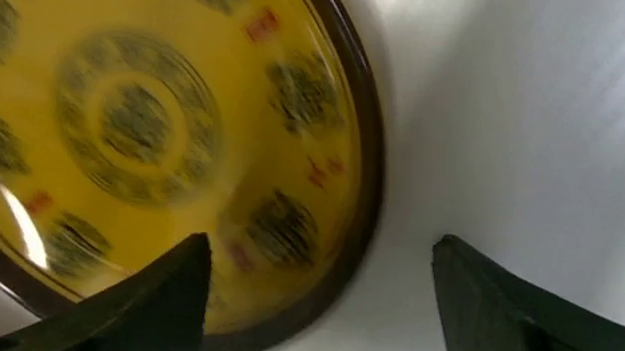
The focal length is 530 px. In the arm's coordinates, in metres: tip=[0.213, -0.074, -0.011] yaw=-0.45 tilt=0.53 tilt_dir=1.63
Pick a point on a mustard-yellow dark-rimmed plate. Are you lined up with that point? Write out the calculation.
Mustard-yellow dark-rimmed plate: at (134, 72)
Going straight down, the gripper lands at: (323, 245)
Gap right in the image ~ -0.055 m
Gap up in the image ~ 0.045 m
Image right, in the arm's axes = (cos(yaw), sin(yaw)) = (cos(-0.45), sin(-0.45)) = (0.900, -0.435)
Image up, in the arm's axes = (-sin(yaw), cos(yaw)) = (0.435, 0.900)
Move = gap right * image right + gap up * image up = -0.055 * (0.900, -0.435) + 0.045 * (0.435, 0.900) = (-0.030, 0.064) m
Goal = tip + move = (0.213, -0.074) + (-0.030, 0.064) = (0.183, -0.010) m
Distance to move = sqrt((-0.030)**2 + 0.064**2) = 0.071 m
Lined up (within 0.02 m)? 0.071 >= 0.02, so no
